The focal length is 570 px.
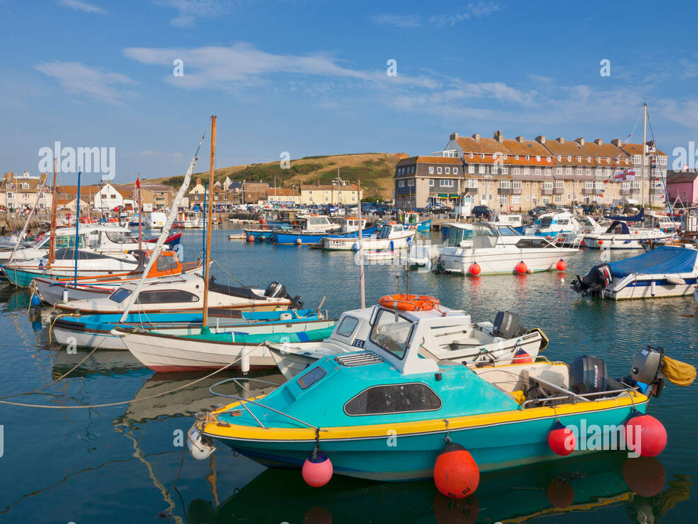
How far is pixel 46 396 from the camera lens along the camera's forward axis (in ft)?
53.5

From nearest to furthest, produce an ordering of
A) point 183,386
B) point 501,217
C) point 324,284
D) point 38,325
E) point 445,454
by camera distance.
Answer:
point 445,454 < point 183,386 < point 38,325 < point 324,284 < point 501,217

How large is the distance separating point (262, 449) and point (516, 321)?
7.91 meters

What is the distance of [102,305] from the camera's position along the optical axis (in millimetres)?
22201

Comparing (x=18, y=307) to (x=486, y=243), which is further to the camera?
(x=486, y=243)

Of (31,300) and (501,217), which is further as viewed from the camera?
(501,217)

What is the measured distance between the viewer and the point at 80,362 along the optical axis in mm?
19477

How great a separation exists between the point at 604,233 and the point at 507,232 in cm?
2282

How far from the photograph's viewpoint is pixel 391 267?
154ft

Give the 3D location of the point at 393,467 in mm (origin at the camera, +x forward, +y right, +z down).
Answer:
(10194, 821, 3746)

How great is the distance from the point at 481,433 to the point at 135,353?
1098cm

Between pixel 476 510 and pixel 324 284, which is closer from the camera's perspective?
pixel 476 510

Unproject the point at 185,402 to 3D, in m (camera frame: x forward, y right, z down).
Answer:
(15.63, -4.40, 3.82)

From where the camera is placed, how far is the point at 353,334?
14.0 m

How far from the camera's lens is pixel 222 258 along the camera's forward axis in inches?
2244

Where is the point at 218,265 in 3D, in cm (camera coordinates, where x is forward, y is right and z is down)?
(4811, -1075, 31)

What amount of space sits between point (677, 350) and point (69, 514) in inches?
737

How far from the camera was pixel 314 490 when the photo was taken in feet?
34.4

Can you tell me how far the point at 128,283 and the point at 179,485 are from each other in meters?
14.2

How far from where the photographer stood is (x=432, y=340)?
11675 millimetres

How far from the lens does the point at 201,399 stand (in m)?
15.8

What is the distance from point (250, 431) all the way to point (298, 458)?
0.99 meters

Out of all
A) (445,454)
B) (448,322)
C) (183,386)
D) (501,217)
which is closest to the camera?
(445,454)
